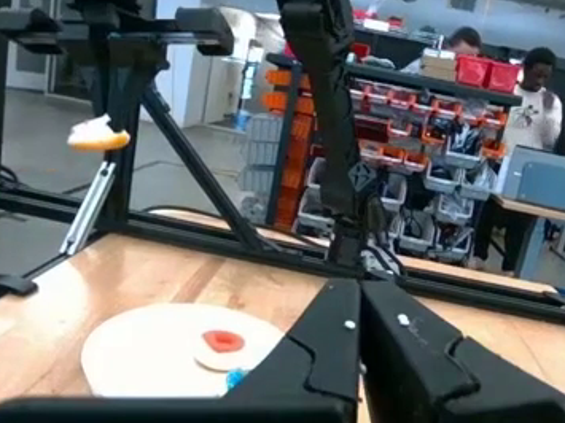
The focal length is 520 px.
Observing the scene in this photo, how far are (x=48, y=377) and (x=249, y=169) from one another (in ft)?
7.724

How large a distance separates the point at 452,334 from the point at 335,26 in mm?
559

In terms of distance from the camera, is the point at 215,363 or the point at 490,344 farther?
the point at 490,344

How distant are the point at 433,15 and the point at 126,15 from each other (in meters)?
4.803

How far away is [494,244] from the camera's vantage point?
2.515 metres

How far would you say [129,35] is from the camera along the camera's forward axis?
40.0 cm

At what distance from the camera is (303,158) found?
2602 mm

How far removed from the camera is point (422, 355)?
6.8 cm

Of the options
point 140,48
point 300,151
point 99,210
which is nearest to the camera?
point 140,48

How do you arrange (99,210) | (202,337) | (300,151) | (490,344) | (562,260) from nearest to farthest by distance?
(202,337) < (490,344) < (99,210) < (300,151) < (562,260)

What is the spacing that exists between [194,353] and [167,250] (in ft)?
0.971

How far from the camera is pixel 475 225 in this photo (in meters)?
2.233

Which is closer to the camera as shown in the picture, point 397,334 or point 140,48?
point 397,334

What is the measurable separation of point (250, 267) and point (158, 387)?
319 millimetres

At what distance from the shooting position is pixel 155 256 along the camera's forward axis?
2.368 ft

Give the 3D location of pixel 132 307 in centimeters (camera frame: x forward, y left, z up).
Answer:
(57.0, 16.2, -10.4)

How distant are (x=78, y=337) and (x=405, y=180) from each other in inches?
74.79

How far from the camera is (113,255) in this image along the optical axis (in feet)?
2.311

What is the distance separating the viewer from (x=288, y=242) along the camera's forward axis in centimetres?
83.1

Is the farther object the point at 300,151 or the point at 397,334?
the point at 300,151

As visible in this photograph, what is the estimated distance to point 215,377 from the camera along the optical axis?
46.0 centimetres

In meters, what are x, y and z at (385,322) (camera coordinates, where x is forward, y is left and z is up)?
(0.081, -0.016, -0.017)

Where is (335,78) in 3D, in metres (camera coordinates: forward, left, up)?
(0.627, -0.065, 0.162)
